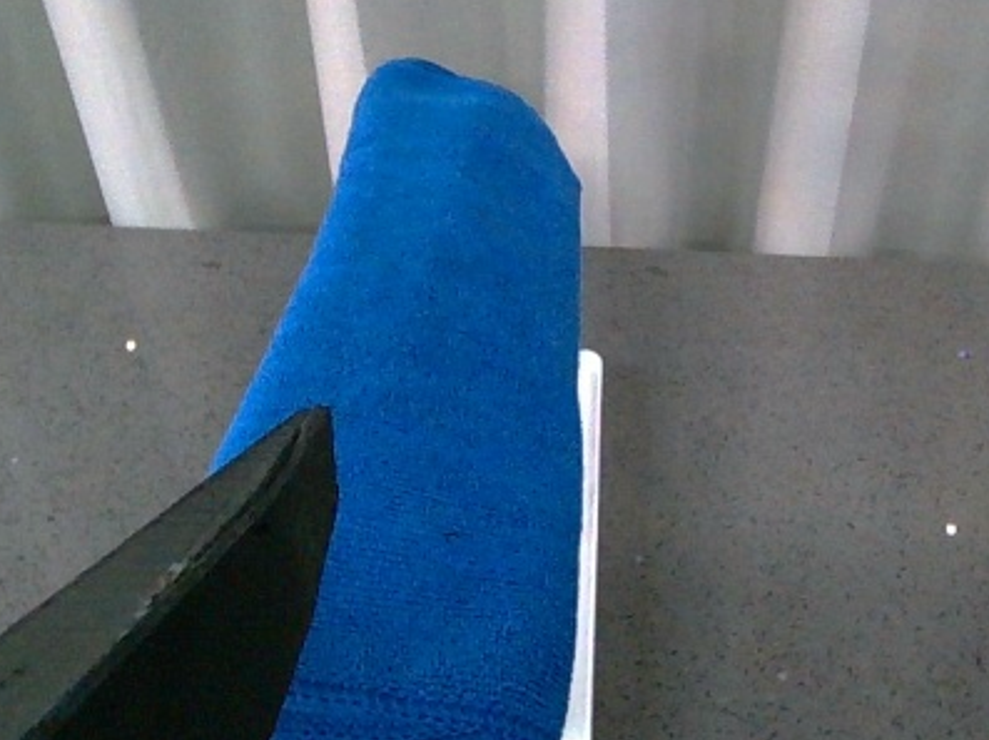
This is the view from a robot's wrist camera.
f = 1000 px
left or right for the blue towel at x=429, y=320 left
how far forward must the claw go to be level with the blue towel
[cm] around 18.0 cm
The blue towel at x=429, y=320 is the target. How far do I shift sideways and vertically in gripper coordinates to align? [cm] 7.3 cm left; 10.7 cm down
